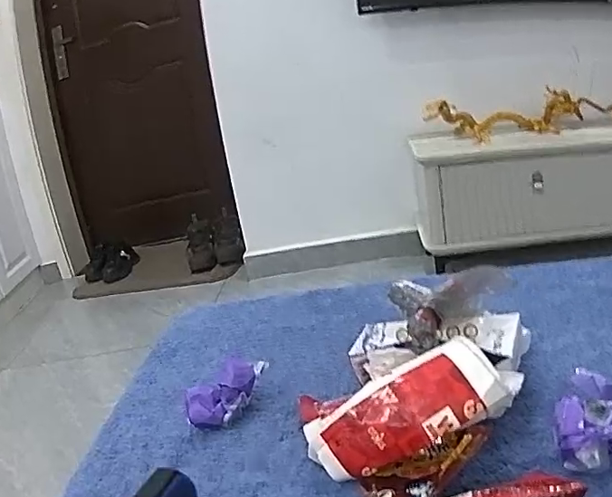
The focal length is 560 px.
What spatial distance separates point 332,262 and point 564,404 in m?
1.61

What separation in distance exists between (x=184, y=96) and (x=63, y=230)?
2.707ft

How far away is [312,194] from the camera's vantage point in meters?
1.84

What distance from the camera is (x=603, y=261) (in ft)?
1.81

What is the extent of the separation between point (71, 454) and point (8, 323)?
1.17 m

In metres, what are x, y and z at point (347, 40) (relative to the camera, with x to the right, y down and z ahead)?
(0.104, -0.650, 1.651)

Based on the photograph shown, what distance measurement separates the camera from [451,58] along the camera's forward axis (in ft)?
5.35

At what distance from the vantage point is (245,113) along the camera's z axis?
1.77 meters

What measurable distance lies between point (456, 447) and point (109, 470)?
0.28m

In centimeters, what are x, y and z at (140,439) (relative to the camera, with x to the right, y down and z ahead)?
(-14.6, 15.5, 43.8)

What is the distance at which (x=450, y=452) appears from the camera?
0.32m

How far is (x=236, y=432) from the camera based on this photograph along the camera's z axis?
42.3cm

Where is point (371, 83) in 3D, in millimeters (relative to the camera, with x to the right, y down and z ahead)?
(189, -519, 1689)

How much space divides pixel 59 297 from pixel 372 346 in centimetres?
218.7

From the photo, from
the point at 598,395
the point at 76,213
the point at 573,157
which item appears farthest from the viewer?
the point at 76,213

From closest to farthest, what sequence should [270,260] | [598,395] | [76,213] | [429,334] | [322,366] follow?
1. [598,395]
2. [429,334]
3. [322,366]
4. [270,260]
5. [76,213]

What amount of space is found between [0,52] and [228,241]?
1.41m

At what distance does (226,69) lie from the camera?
5.669ft

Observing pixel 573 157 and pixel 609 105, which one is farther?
pixel 609 105

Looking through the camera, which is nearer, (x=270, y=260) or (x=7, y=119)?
(x=270, y=260)

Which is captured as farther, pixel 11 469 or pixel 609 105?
pixel 609 105

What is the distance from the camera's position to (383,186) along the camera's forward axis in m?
1.81

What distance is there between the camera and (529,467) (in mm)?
315
